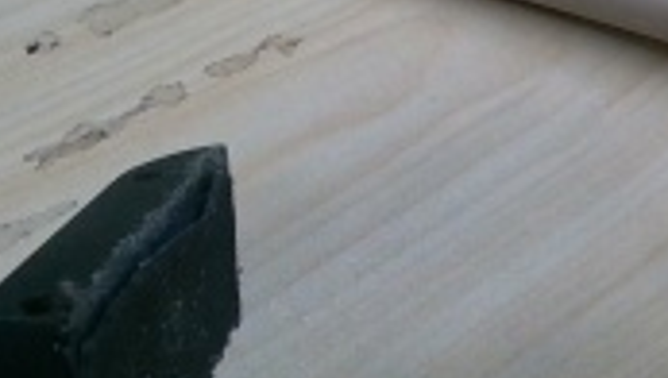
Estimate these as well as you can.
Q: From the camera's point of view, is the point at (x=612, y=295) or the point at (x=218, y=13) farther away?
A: point at (x=218, y=13)
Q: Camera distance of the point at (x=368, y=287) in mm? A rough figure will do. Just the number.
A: 137
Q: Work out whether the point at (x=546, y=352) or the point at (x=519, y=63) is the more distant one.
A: point at (x=519, y=63)
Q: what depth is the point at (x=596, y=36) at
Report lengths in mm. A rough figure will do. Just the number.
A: 159
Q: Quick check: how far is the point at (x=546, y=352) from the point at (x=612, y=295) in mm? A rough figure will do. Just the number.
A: 15
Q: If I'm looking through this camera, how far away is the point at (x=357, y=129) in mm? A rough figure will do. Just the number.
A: 153
